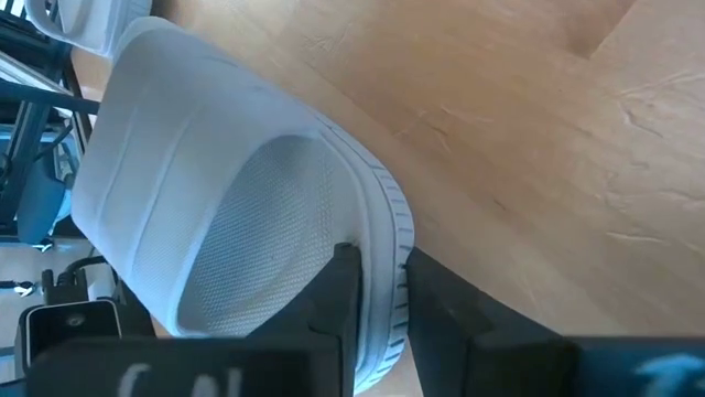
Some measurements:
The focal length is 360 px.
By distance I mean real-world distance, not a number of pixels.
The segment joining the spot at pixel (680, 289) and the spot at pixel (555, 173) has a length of 35 millimetres.
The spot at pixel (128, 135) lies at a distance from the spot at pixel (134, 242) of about 48 millimetres.
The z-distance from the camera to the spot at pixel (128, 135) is 159 millimetres.
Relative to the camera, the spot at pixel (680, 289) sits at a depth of 76 millimetres.
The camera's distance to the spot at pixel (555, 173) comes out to 93 millimetres.
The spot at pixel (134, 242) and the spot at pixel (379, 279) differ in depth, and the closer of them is the spot at pixel (379, 279).
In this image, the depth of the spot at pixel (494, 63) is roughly 107 millimetres.
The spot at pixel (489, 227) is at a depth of 102 millimetres.
